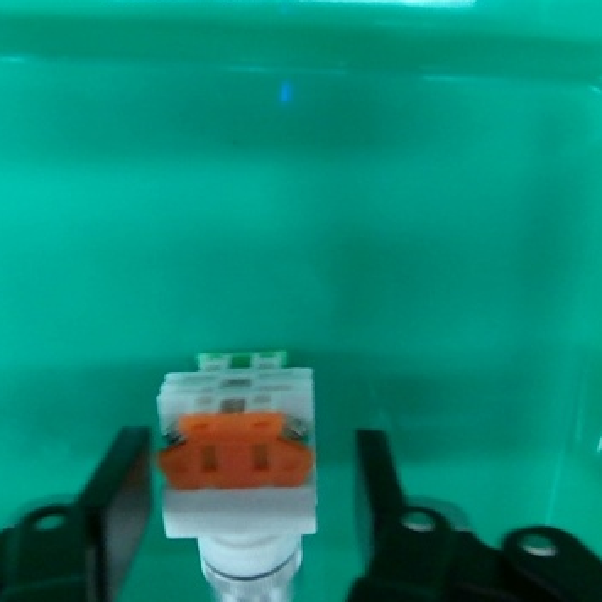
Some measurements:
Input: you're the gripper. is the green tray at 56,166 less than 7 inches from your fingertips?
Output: Yes
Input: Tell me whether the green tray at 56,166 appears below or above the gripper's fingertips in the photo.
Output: Above
